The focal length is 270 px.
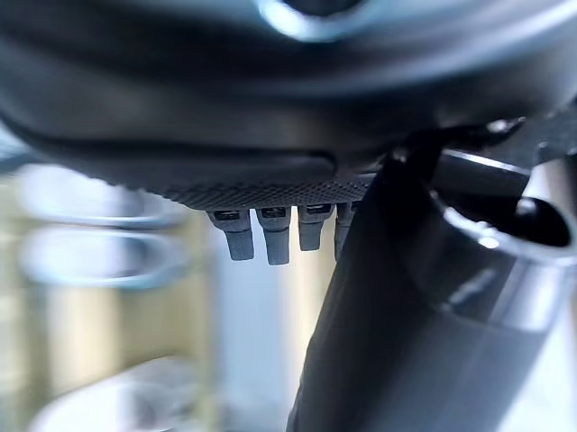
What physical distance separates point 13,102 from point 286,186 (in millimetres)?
60

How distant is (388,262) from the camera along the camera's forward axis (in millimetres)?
67

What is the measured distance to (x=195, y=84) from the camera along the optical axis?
4.7cm

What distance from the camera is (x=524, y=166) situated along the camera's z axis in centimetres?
5.8

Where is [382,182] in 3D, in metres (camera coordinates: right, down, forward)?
(0.020, -0.011, 0.068)

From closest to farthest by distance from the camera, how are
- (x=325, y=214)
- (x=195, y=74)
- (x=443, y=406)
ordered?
(x=195, y=74) → (x=443, y=406) → (x=325, y=214)

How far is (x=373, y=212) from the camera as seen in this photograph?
7.0cm

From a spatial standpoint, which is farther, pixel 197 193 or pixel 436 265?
pixel 197 193

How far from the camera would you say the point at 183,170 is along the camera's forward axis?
6.4cm

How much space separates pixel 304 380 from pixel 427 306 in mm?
56

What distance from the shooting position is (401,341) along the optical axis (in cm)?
6.6

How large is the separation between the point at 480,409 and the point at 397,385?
2.1 centimetres

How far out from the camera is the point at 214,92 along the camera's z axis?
0.159 feet

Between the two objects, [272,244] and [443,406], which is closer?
[443,406]

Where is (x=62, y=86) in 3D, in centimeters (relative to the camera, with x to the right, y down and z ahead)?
(-4.0, -2.3, 4.5)

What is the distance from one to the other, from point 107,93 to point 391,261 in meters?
0.066

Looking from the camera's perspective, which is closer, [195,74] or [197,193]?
[195,74]

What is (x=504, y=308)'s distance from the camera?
0.187 ft

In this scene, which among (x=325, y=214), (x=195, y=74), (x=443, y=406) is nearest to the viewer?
(x=195, y=74)

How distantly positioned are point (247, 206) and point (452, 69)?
7.3 centimetres

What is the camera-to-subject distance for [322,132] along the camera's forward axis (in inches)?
2.22

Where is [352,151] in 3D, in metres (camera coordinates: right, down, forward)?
(0.011, -0.017, 0.061)

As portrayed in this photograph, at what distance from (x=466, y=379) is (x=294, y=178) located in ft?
0.210
